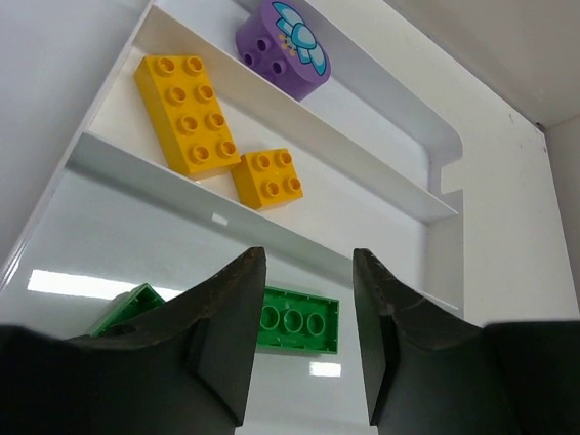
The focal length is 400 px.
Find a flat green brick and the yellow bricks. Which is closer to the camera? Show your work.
Flat green brick: pixel (297, 323), depth ≈ 22.5 cm
Yellow bricks: pixel (190, 115), depth ≈ 20.1 cm
Compare the depths: 20.1 < 22.5
Answer: yellow bricks
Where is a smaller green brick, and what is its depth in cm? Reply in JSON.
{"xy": [128, 305], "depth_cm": 15.9}
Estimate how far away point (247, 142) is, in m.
0.248
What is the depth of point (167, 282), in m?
0.195
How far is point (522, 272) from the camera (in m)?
0.448
